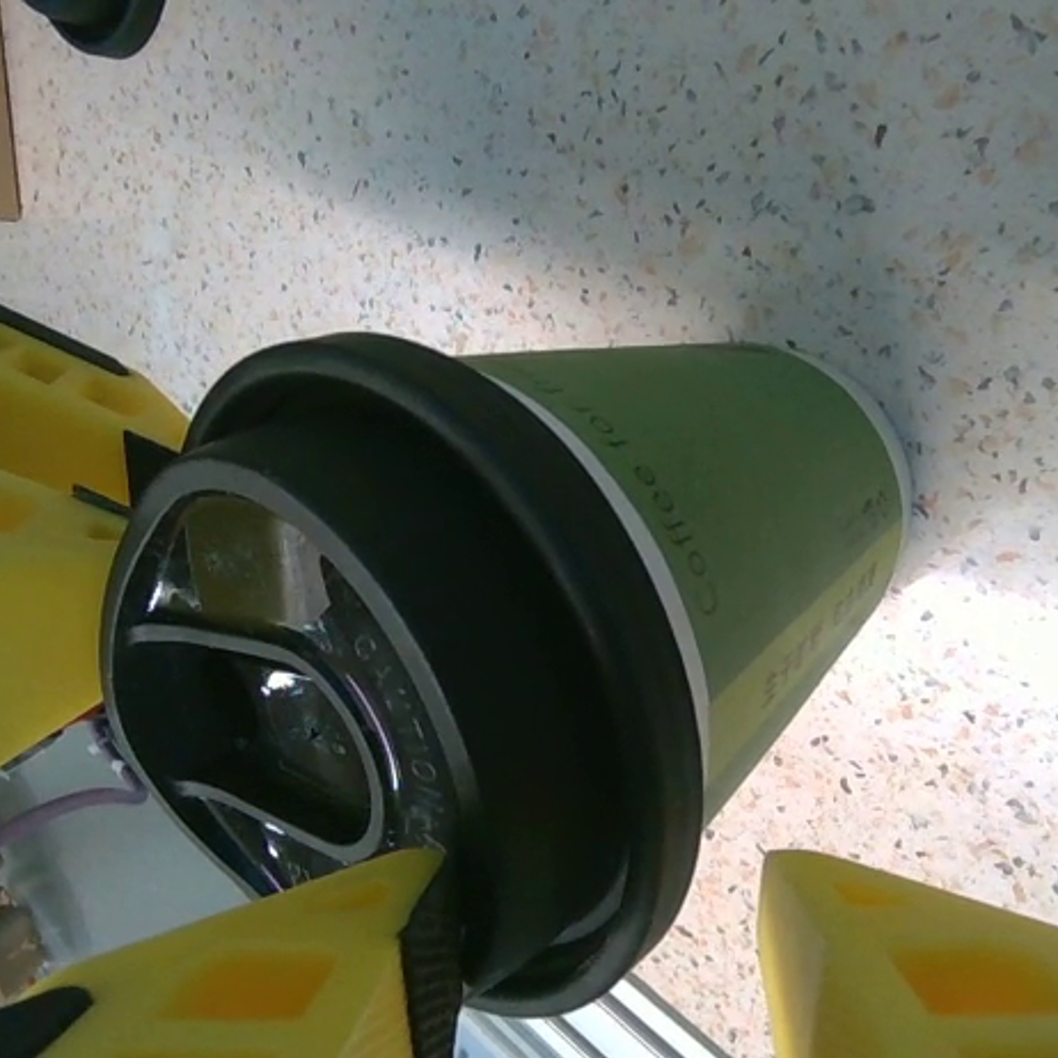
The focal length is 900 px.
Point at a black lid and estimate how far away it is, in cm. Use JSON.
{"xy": [477, 646], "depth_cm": 8.2}
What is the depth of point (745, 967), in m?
0.242
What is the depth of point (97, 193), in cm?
33.4
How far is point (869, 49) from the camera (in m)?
0.155
